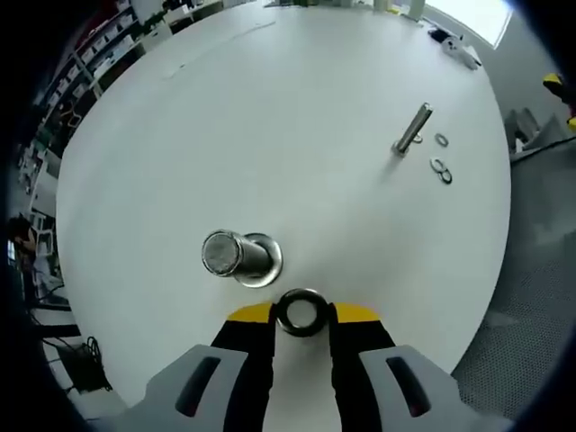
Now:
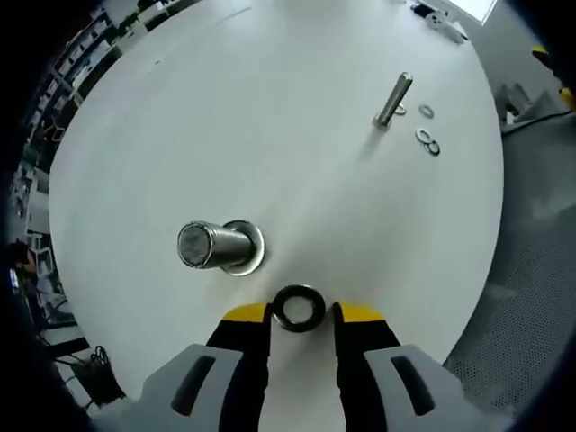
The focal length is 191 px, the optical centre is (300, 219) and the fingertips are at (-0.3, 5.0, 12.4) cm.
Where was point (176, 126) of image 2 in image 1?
[196, 131]
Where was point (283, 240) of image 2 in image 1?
[298, 256]
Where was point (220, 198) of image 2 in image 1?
[237, 209]
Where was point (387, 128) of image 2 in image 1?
[404, 155]
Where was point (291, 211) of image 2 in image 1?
[308, 229]
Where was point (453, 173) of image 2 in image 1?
[463, 200]
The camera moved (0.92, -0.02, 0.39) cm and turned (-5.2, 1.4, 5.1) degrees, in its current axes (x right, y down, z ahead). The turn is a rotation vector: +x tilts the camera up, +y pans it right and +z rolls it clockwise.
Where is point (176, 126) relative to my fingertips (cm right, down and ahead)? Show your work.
Match in image 1: (196, 131)
Lens distortion: too large to triangulate
Depth ≈ 15.0 cm
Right of the camera ≈ -12.8 cm
Down from the camera ≈ -9.7 cm
From the fingertips = (right, down, depth) − fingertips = (-12.8, -9.7, 15.0) − (-0.3, 5.0, 12.4) = (-12.5, -14.7, 2.6) cm
Is that point where the fingertips would close? no
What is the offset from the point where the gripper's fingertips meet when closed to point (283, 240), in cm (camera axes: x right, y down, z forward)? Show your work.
Match in image 1: (298, 256)
Lens distortion: small
Without the rotation = (298, 256) rotated by (5.2, -1.4, -5.1) degrees = (296, 239)
Parallax in x = 296 − 283 = 13 px
Pixels from centre = 296 − 300 = -4 px
Depth = (focal length × move right − pixels from centre × move ahead) ÷ parallax = (191 × 0.92 − (-4) × 0.39) ÷ 13 = (175.72 − (-1.56)) ÷ 13 = 177.28 ÷ 13 = 13.6 cm
Right of the camera = (x − centre x) × depth ÷ focal length = (283 − 300) × 13.6 ÷ 191 = -1.2 cm
Down from the camera = (y − centre y) × depth ÷ focal length = (240 − 219) × 13.6 ÷ 191 = 1.5 cm
From the fingertips = (right, down, depth) − fingertips = (-1.2, 1.5, 13.6) − (-0.3, 5.0, 12.4) = (-0.9, -3.5, 1.2) cm
Is that point where the fingertips would close? no
